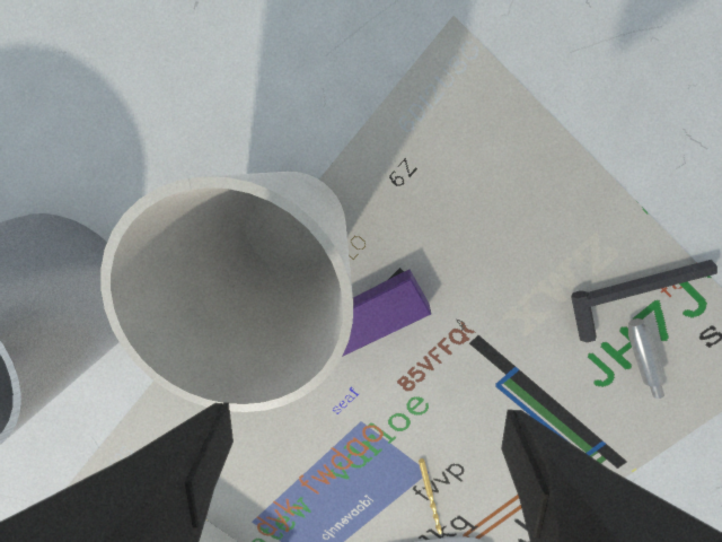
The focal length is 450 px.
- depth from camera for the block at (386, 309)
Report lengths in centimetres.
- Approximately 22.3 cm.
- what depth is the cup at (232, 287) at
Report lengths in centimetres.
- Approximately 19.7 cm.
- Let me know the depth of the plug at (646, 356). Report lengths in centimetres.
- Approximately 22.7 cm.
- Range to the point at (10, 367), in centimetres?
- Approximately 16.6 cm.
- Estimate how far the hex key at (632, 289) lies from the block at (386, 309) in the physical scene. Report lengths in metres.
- Approximately 0.121 m.
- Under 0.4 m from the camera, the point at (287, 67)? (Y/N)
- Y.
